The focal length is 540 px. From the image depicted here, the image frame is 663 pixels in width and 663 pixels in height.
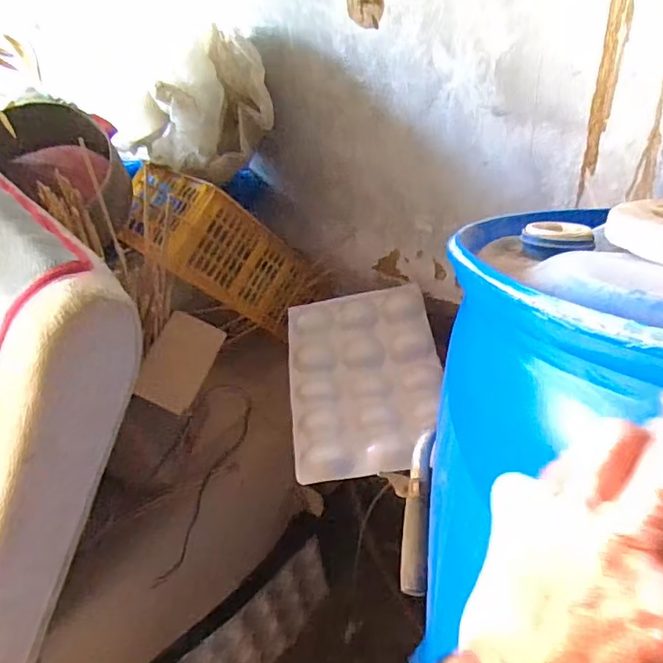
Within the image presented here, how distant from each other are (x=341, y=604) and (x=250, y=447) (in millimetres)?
730

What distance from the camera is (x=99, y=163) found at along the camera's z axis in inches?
45.34

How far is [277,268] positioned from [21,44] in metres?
1.212

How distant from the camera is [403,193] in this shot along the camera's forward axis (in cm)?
107.9

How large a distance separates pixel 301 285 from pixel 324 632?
1.001m

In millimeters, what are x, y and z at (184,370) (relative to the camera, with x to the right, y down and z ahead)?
(-258, 68, 952)

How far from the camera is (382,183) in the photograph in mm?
1102

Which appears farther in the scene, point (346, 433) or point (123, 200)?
point (123, 200)

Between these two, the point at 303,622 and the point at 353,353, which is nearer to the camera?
the point at 353,353

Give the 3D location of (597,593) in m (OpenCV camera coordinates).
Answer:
(0.105, 0.104, 0.214)

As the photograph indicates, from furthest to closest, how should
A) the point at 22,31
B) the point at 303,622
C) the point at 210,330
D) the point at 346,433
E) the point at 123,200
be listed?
the point at 22,31, the point at 303,622, the point at 123,200, the point at 210,330, the point at 346,433

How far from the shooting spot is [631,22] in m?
0.671

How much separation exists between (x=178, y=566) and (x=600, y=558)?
0.917 m

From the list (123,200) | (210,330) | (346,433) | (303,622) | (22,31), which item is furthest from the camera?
(22,31)

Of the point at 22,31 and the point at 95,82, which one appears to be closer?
the point at 22,31

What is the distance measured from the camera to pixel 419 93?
92.4 centimetres

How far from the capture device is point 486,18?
77.8cm

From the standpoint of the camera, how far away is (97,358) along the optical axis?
52.6cm

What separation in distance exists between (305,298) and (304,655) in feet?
3.279

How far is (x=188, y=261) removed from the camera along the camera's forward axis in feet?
3.284

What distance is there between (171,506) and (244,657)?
63.6 cm

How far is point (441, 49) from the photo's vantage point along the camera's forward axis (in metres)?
0.851

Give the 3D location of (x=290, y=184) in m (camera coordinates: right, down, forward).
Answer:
(-0.098, -0.351, 1.295)
